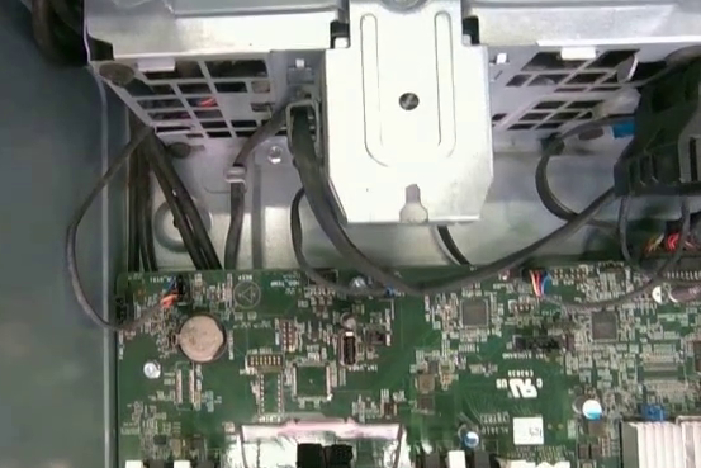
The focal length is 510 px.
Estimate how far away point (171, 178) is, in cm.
23.6
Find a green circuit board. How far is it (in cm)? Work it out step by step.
Position in the image: (491, 370)
Edges: (118, 407), (621, 422)
Span in pixels = √((621 − 118)² + (422 − 407)²) = 503 px
Physical span ≈ 22.6 cm
Depth = focal length × physical span / span in pixels = 510 × 22.6 / 503 = 22.9 cm
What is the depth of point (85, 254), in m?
0.20
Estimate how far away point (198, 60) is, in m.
0.16
